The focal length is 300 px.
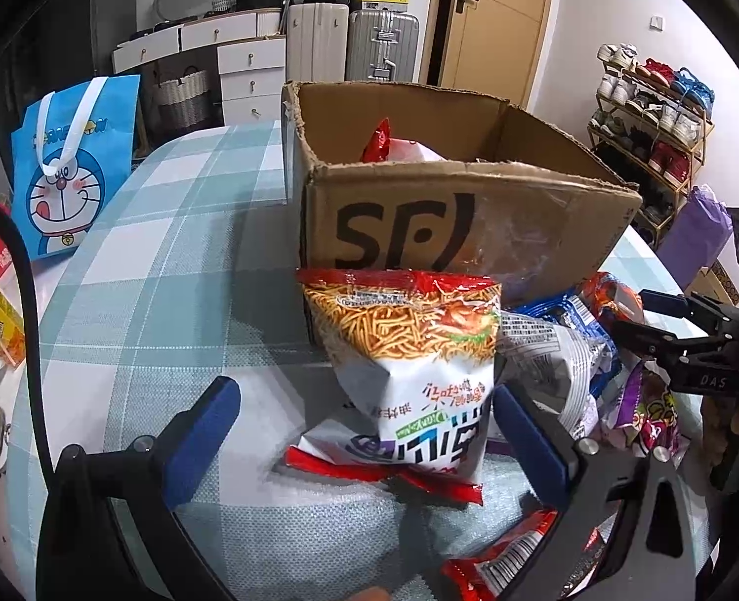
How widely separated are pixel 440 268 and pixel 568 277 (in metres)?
0.098

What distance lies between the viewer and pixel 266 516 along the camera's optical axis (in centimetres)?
10.3

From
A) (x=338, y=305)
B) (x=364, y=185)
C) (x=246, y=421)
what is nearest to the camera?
(x=364, y=185)

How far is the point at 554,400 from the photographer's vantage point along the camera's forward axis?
0.110 meters

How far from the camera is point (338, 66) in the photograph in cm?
126.5

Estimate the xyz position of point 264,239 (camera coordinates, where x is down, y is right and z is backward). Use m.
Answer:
(-0.046, -0.079, -0.217)

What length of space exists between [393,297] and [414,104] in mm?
180

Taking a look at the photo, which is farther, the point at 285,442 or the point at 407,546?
the point at 285,442

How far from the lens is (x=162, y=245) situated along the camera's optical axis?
0.672 ft

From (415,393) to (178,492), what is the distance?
7.6 cm

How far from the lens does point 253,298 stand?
18.1 centimetres

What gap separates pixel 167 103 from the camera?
3.828ft

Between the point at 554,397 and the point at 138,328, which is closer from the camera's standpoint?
the point at 554,397

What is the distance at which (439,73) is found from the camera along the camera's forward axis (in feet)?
5.673

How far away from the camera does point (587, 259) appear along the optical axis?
0.148 metres

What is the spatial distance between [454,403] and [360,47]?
1.756 m

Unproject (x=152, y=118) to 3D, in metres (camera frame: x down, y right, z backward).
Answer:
(-1.150, -1.382, -1.308)
